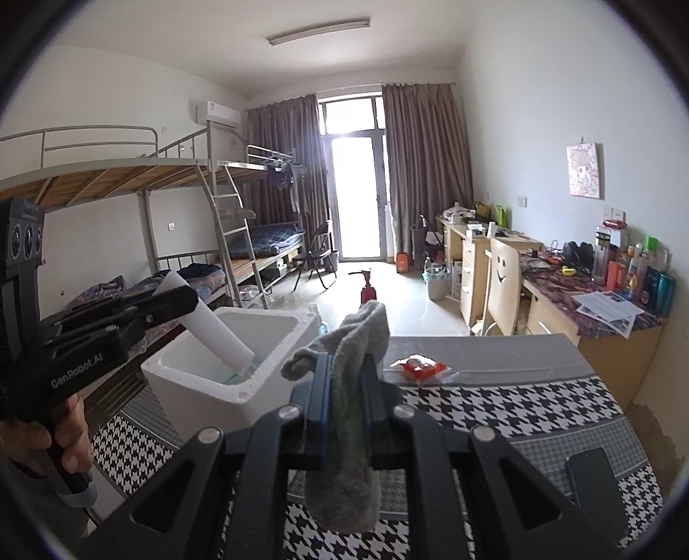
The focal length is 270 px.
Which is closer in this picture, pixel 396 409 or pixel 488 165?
pixel 396 409

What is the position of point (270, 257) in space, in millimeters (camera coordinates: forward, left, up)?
(2945, 860, 409)

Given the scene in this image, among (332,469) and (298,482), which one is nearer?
(332,469)

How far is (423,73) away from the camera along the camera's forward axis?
2.691 meters

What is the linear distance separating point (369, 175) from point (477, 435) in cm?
392.6

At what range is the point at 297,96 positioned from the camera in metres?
3.143

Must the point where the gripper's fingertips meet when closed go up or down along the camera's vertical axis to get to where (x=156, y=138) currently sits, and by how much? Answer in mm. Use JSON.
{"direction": "up", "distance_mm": 1022}

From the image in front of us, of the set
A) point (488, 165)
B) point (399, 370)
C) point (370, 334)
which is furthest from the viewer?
point (488, 165)

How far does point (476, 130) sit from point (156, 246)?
12.794 feet

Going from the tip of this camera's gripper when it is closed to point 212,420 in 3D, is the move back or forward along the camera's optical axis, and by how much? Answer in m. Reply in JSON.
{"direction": "forward", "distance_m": 0.085}

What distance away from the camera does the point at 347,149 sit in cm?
348.0

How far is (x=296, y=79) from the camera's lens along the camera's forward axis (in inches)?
118.10

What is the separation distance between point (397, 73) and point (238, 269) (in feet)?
11.294

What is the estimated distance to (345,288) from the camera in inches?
119.84

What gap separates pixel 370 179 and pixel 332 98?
1436 mm

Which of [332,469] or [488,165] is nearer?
[332,469]

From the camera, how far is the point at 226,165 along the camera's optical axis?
189.1 cm

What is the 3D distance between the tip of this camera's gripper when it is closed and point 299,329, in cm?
18.3

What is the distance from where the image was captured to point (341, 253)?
4.042 metres

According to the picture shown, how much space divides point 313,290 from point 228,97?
10.598 ft

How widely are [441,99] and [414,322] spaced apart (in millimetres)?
3136

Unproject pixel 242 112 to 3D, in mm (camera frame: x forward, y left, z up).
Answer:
(3234, 1639, 2878)

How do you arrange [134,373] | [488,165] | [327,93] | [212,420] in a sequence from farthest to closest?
[327,93] → [488,165] → [134,373] → [212,420]

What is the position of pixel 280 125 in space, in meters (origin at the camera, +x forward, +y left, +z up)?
(3.330, 0.975, 2.548)

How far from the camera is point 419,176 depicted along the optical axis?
3282 millimetres

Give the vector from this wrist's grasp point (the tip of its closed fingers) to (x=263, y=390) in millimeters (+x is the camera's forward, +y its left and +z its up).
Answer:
(83, 73, -49)

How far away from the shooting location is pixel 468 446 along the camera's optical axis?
6.1cm
